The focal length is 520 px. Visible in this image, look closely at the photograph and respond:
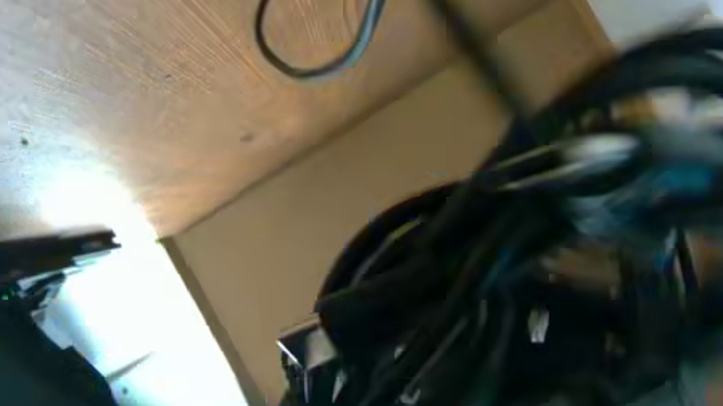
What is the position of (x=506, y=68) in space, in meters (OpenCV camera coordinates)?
(0.246, -0.228, 0.912)

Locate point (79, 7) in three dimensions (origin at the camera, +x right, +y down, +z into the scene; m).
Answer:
(-0.102, -0.071, 0.189)

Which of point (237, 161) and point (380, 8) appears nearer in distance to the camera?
point (380, 8)

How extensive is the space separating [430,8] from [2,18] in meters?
0.37

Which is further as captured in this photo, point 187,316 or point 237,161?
point 187,316

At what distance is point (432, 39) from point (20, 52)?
1.546 ft

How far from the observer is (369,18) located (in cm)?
39.5

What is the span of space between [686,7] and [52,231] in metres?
0.79

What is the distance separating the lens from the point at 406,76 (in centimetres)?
72.5

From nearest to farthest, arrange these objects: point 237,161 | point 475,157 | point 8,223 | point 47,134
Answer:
point 47,134 < point 8,223 < point 237,161 < point 475,157

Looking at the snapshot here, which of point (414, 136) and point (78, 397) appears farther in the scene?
point (414, 136)

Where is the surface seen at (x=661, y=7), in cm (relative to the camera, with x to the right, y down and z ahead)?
(41.5, -27.1, 74.9)

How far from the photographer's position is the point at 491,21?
28.72 inches

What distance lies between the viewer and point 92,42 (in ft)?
0.70

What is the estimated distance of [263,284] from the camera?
909mm

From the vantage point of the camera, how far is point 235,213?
2.976 ft

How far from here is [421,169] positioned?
2.960 feet

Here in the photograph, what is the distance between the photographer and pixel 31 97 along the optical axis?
8.83 inches

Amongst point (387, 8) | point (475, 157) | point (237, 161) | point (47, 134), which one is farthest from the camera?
point (475, 157)

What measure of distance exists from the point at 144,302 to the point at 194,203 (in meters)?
0.33

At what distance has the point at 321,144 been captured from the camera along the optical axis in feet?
2.83

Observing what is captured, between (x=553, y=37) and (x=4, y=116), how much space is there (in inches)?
34.56

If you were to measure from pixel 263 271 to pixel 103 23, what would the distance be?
0.73 m
